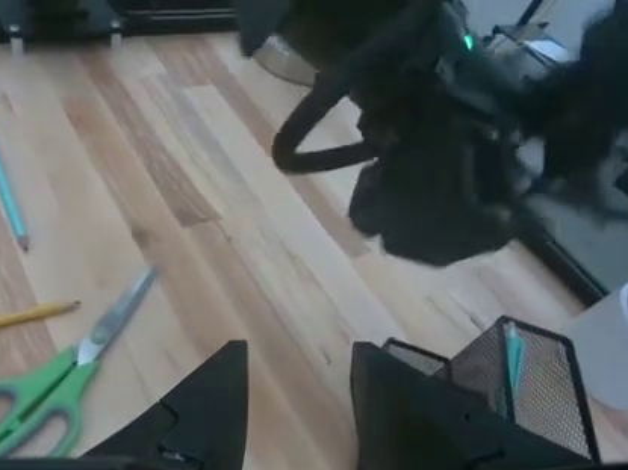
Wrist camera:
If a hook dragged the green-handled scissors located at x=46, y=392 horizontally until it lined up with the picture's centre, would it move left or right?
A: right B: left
A: right
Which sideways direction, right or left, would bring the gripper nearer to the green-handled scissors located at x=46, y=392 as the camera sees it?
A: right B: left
B: left
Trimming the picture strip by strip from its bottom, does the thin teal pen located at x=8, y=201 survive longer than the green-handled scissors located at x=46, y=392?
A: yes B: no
A: yes
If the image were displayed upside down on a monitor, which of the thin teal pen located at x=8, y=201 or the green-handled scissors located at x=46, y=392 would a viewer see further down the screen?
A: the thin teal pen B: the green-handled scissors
A: the thin teal pen
